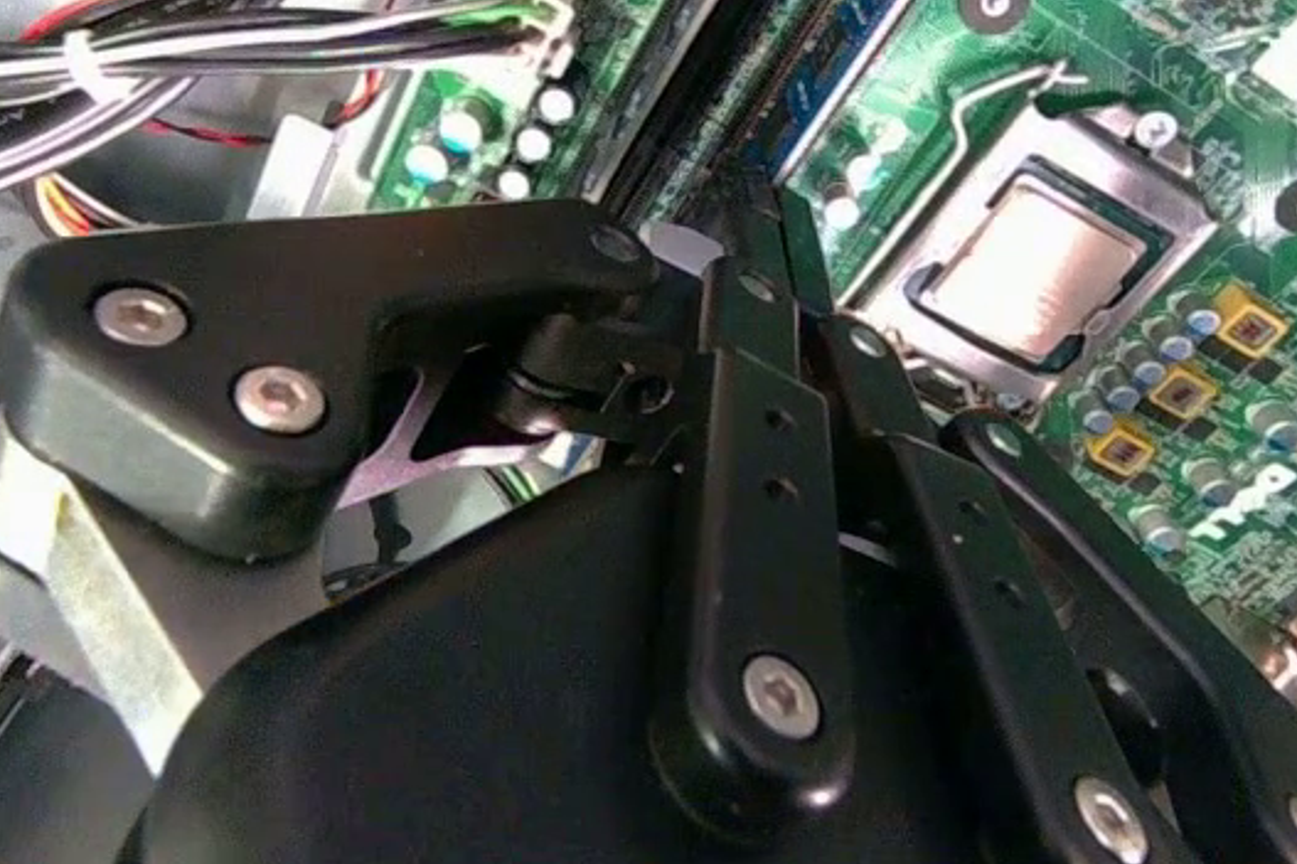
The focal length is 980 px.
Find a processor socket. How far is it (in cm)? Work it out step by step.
Location: (1027, 264)
Opposite edges: (931, 362), (1132, 145)
Size in the image = sqrt((1132 - 931)^2 + (362 - 145)^2) = 296 px
Physical size: about 5.6 cm
Depth = focal length * physical size / size in the image = 980 * 5.6 / 296 = 18.5 cm
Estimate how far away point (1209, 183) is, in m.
0.180
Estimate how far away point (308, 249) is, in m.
0.091
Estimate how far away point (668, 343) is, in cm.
11.8
